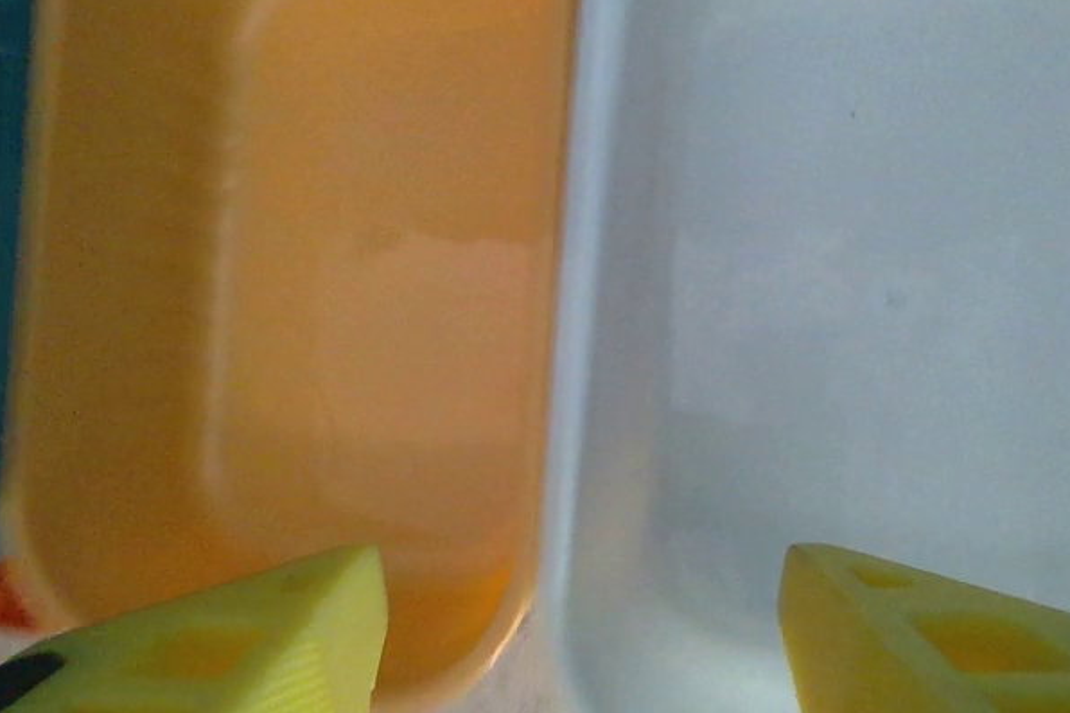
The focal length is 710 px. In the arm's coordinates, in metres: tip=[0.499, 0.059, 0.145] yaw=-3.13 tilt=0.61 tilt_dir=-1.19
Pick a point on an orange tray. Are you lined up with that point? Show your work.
Orange tray: at (352, 275)
Going straight down, the gripper lands at: (679, 474)
Error right in the picture ≈ -0.110 m
Error up in the picture ≈ 0.065 m
Picture right, in the arm's axes = (cos(yaw), sin(yaw)) = (cos(-3.13), sin(-3.13)) = (-1.000, -0.012)
Picture up, in the arm's axes = (-sin(yaw), cos(yaw)) = (0.012, -1.000)
Move = error right · picture right + error up · picture up = -0.110 · (-1.000, -0.012) + 0.065 · (0.012, -1.000) = (0.111, -0.064) m
Goal = tip + move = (0.499, 0.059) + (0.111, -0.064) = (0.610, -0.005) m
Distance to move = √(0.111² + (-0.064)²) = 0.128 m
Lined up (within 0.02 m)? 0.128 ≥ 0.02, so no
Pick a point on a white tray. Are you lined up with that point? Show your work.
White tray: at (855, 237)
Going straight down, the gripper lands at: (679, 474)
Error right in the picture ≈ 0.053 m
Error up in the picture ≈ 0.067 m
Picture right, in the arm's axes = (cos(yaw), sin(yaw)) = (cos(-3.13), sin(-3.13)) = (-1.000, -0.012)
Picture up, in the arm's axes = (-sin(yaw), cos(yaw)) = (0.012, -1.000)
Move = error right · picture right + error up · picture up = 0.053 · (-1.000, -0.012) + 0.067 · (0.012, -1.000) = (-0.052, -0.068) m
Goal = tip + move = (0.499, 0.059) + (-0.052, -0.068) = (0.447, -0.009) m
Distance to move = √((-0.052)² + (-0.068)²) = 0.086 m
Lined up (within 0.02 m)? 0.086 ≥ 0.02, so no
